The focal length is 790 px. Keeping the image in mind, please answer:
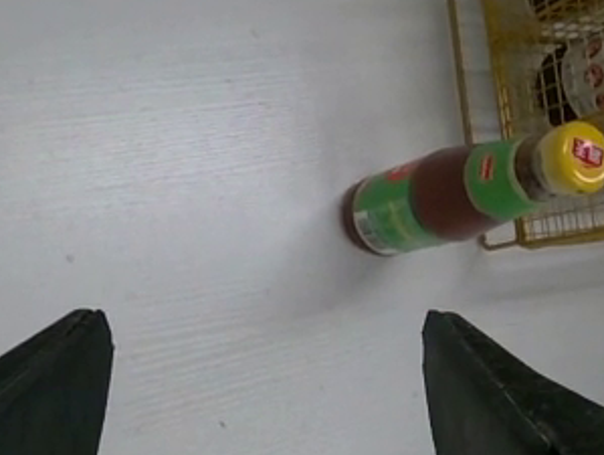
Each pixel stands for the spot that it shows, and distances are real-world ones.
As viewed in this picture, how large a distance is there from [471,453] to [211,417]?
365 millimetres

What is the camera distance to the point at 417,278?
1.742ft

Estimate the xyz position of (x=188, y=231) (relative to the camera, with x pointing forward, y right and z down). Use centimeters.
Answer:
(46.9, -6.7, 0.2)

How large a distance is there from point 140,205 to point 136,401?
0.112 m

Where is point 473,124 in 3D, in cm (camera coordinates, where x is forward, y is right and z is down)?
(56.8, 12.3, -7.4)

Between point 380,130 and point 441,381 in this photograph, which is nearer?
point 441,381

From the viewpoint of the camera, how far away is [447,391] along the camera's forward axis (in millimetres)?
126

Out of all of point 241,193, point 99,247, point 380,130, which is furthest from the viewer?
point 380,130

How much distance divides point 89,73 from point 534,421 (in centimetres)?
41.2

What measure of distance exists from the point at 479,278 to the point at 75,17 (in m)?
0.314

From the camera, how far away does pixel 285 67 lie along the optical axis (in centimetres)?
51.2

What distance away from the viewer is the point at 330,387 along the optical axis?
0.493 meters

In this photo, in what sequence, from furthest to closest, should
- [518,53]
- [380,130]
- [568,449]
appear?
[518,53], [380,130], [568,449]

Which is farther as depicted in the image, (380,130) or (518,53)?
(518,53)

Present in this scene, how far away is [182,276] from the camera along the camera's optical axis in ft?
1.520

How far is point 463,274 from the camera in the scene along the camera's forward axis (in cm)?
54.7

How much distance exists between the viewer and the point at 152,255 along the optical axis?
45.7 cm

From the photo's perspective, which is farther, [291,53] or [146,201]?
[291,53]

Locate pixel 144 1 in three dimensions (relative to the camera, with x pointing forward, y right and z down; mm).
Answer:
(478, -95, -136)

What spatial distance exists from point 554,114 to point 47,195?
33.3 cm

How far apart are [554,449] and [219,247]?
402mm

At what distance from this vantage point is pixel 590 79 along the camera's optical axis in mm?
504

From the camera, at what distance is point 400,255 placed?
528 mm
